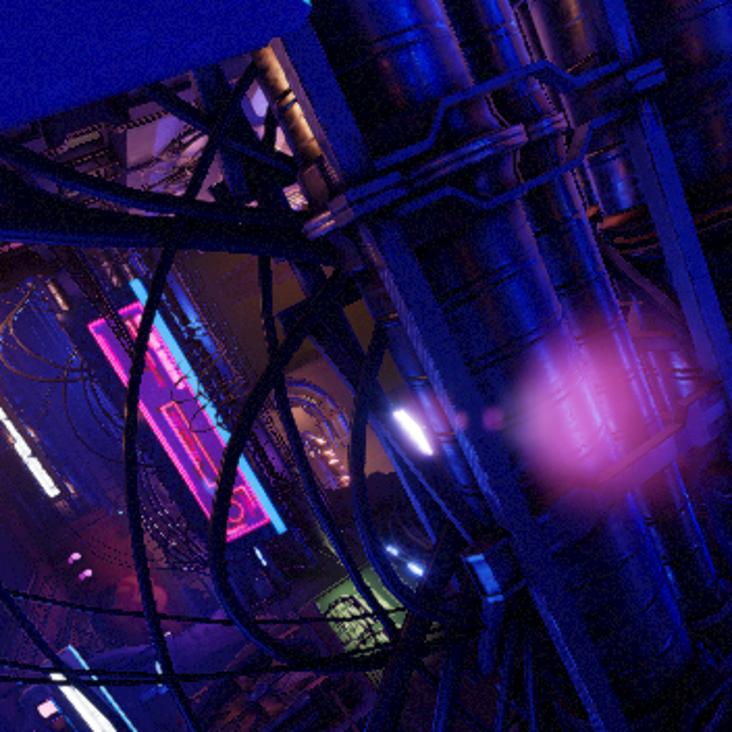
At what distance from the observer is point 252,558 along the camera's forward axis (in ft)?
127

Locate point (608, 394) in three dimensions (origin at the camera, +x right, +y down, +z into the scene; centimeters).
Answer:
(223, 26, 583)

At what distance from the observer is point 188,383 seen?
33.9 meters

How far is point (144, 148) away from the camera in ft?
56.4

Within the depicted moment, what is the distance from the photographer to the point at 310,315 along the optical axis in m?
5.16

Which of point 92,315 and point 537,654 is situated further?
point 92,315

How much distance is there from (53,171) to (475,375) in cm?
284

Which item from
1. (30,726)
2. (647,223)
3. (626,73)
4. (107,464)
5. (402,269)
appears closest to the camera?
(402,269)

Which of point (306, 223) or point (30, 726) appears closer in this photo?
point (306, 223)

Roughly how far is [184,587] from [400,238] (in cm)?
5852

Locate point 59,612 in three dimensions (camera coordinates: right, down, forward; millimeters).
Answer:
(-20489, 17066, 48211)

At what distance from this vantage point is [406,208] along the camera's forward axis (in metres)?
4.05

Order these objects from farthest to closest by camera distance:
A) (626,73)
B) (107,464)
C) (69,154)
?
(107,464)
(69,154)
(626,73)

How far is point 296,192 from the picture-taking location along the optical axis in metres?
23.0

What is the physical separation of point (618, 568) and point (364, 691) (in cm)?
1396

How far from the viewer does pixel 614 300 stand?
578 centimetres

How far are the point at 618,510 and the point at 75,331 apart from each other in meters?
32.2

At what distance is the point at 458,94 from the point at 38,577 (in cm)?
5268

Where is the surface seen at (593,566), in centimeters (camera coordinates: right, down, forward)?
(178, 158, 488)

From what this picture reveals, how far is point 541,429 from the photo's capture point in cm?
468

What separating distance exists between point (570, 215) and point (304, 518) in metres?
31.6

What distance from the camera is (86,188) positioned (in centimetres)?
443
